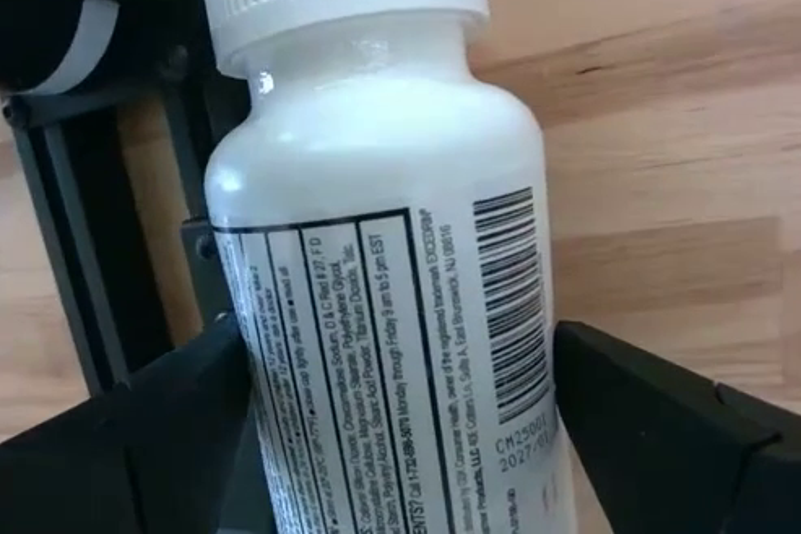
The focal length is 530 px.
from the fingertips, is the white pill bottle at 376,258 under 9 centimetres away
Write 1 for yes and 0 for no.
1
